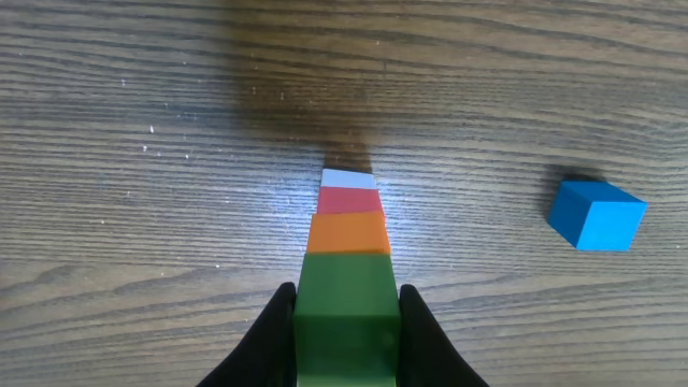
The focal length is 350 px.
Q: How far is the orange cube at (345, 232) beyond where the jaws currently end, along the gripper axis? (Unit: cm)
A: 2.2 centimetres
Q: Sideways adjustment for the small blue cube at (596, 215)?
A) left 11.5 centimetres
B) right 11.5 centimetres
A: B) right 11.5 centimetres
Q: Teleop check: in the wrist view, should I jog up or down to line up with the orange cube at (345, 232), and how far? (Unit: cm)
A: up 1.0 centimetres
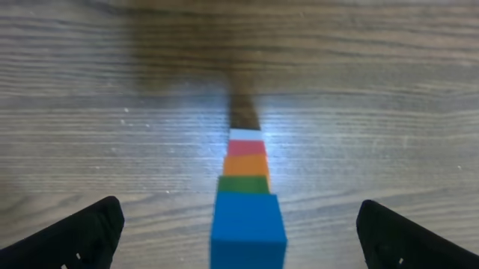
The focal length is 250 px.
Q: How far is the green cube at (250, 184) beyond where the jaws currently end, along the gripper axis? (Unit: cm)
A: 2.1 centimetres
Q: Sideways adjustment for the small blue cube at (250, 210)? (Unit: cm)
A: right 0.5 centimetres
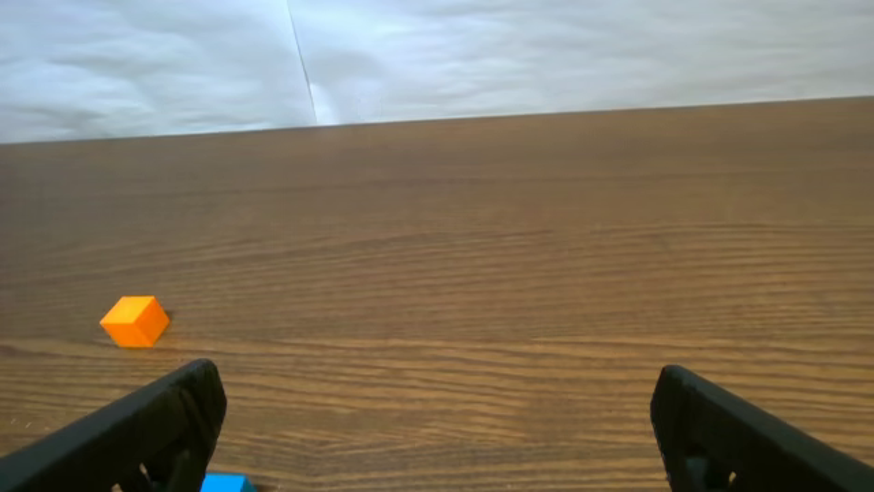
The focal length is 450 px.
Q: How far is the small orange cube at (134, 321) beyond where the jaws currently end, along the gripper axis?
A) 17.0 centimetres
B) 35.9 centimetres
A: A) 17.0 centimetres
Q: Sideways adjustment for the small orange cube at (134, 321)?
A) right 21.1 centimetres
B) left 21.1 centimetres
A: B) left 21.1 centimetres
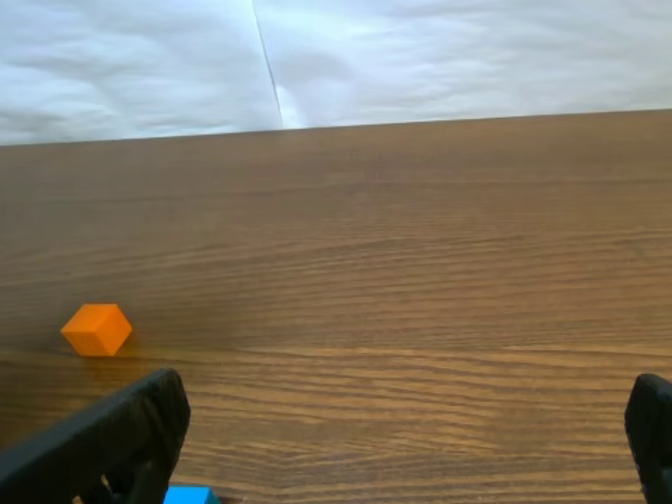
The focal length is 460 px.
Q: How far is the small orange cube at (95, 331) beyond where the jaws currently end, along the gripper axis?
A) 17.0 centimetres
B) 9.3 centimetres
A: A) 17.0 centimetres
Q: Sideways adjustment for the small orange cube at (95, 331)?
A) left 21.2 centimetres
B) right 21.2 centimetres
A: A) left 21.2 centimetres
